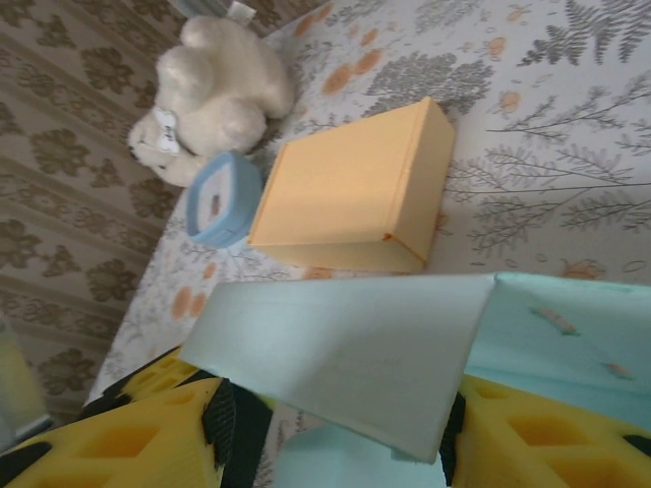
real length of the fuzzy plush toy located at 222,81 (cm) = 21.7
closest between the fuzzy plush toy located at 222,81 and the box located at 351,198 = box
